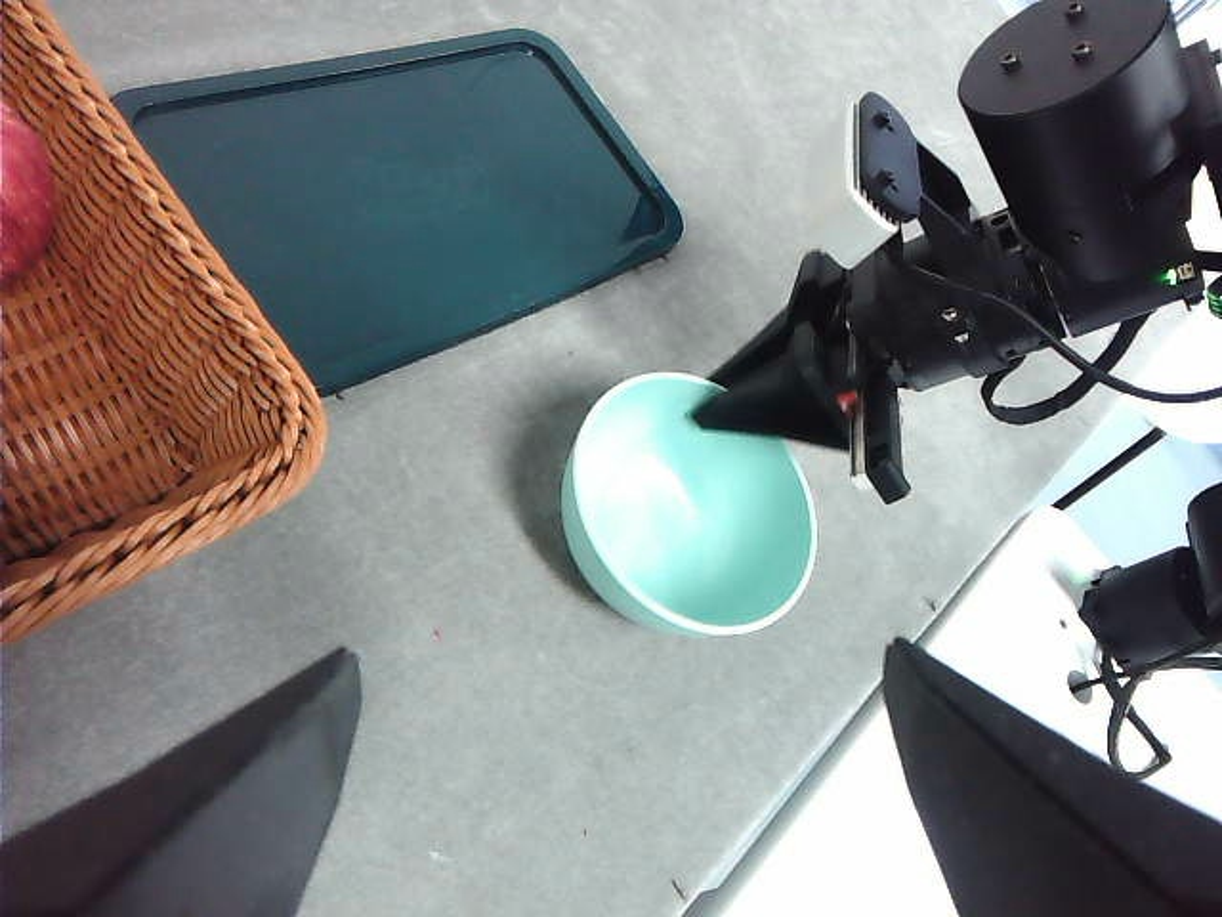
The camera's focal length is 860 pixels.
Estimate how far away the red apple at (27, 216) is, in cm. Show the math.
True span ~ 4.8 cm
Endpoints: (27, 125), (27, 268)
Span in the image = 268 - 125 = 143 px
Depth = focal length * true span / span in the image = 860 * 4.8 / 143 = 28.9 cm
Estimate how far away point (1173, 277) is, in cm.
29.0
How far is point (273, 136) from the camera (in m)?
0.412
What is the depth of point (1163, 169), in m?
0.264
